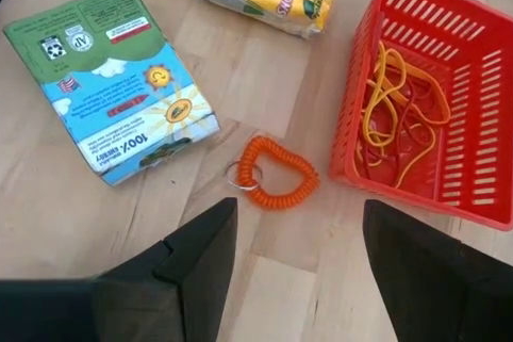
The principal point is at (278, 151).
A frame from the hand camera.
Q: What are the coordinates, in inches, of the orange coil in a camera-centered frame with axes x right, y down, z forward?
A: 0.1, 0.5, 9.1
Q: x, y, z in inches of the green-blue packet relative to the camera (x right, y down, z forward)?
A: -3.3, -1.7, 7.6
